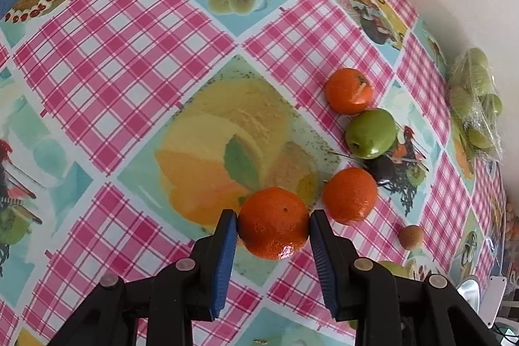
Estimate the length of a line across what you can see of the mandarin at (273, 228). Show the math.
Physical size ≈ 3.6 cm
Edge pixels: (273, 186), (273, 259)
Apparent size = 259 − 186 = 73 px
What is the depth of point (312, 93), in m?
0.20
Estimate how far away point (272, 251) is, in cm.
11.5
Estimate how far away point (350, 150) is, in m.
0.20
